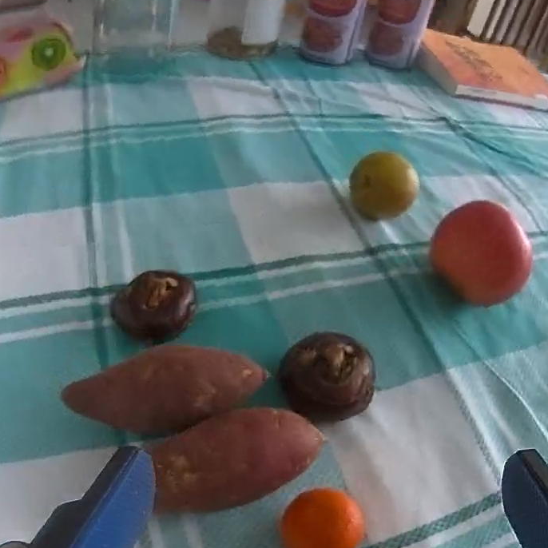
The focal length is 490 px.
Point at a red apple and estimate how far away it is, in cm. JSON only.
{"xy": [479, 249], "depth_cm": 28.2}
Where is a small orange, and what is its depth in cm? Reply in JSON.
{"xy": [323, 527], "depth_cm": 19.0}
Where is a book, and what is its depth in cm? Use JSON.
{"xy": [461, 65], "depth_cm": 54.3}
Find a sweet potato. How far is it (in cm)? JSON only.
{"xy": [164, 390], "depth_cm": 20.2}
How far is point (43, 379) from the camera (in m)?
0.22
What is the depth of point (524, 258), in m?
0.29
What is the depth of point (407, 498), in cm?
22.9
